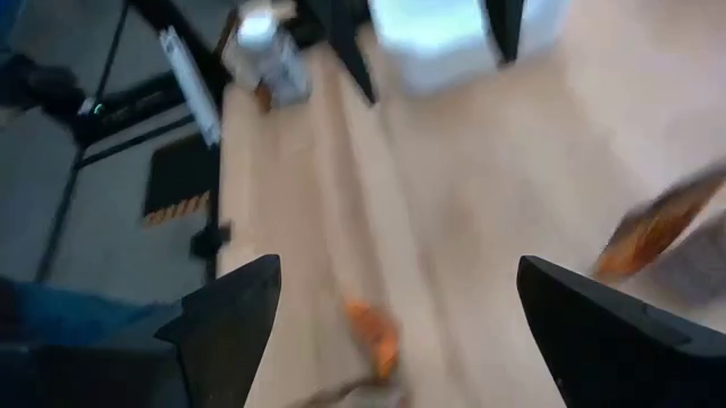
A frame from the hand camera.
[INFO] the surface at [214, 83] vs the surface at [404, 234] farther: the surface at [214, 83]
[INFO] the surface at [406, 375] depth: 30.2 centimetres
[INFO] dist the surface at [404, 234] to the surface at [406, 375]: 12.7 centimetres
